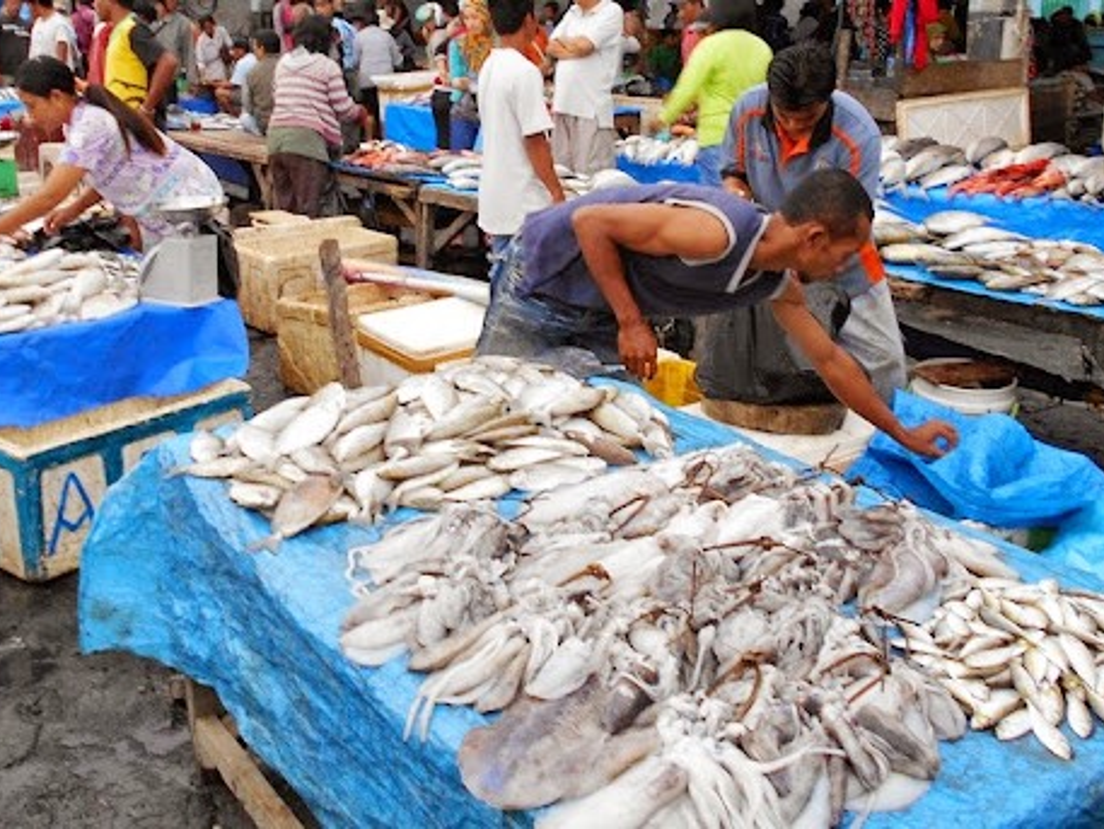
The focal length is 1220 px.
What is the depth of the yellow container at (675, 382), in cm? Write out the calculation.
Endpoints: (653, 373), (701, 397)
Real size ≈ 23.4 cm
Size in pixels = sqrt((701 - 653)^2 + (397 - 373)^2) = 54 px
Distance = focal length * real size / size in pixels = 1220 * 23.4 / 54 = 528.7 cm
